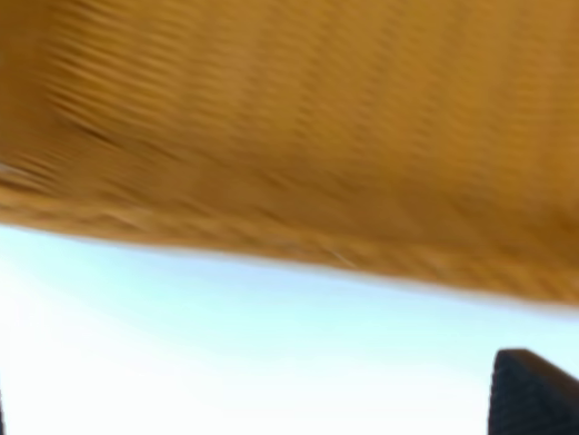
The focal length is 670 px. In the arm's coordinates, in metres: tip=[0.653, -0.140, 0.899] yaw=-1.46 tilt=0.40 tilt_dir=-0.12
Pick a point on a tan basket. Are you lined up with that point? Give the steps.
Tan basket: at (290, 128)
Where the gripper would land: (194, 292)
Gap right in the image ≈ 0.040 m
Gap up in the image ≈ 0.068 m
Image right, in the arm's axes = (cos(yaw), sin(yaw)) = (cos(-1.46), sin(-1.46)) = (0.111, -0.994)
Image up, in the arm's axes = (-sin(yaw), cos(yaw)) = (0.994, 0.111)
Move = gap right · image right + gap up · image up = 0.040 · (0.111, -0.994) + 0.068 · (0.994, 0.111) = (0.072, -0.032) m
Target = tip + move = (0.653, -0.140) + (0.072, -0.032) = (0.725, -0.172) m
Length of the move = √(0.072² + (-0.032)²) = 0.079 m
Lined up (within 0.02 m)? 0.079 ≥ 0.02, so no
